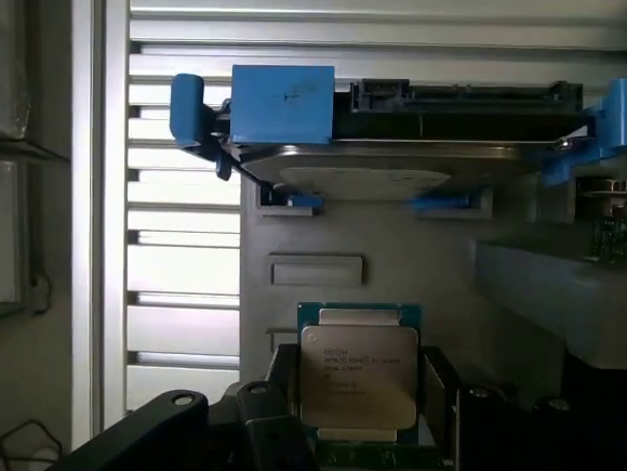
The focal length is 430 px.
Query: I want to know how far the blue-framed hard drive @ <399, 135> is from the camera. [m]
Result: 0.111 m, roughly.
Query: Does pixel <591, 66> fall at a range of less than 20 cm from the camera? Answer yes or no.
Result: No
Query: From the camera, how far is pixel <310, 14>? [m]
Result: Roughly 0.264 m from the viewpoint.
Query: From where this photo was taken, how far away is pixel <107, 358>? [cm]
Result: It's about 28.1 cm away.
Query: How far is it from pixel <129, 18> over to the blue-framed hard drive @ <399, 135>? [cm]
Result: Roughly 24.2 cm in a straight line.
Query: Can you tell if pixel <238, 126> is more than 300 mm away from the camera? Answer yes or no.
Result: No
